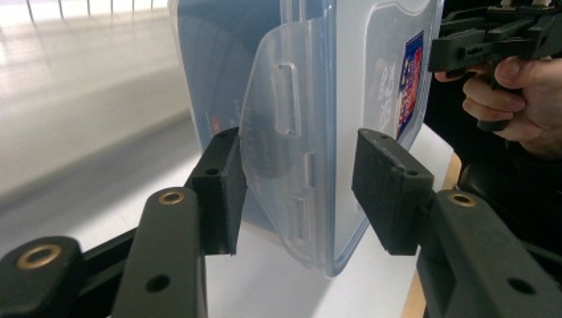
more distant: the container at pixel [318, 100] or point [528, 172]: Point [528, 172]
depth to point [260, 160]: 5.1 in
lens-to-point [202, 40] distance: 4.9 in
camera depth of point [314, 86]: 3.9 in
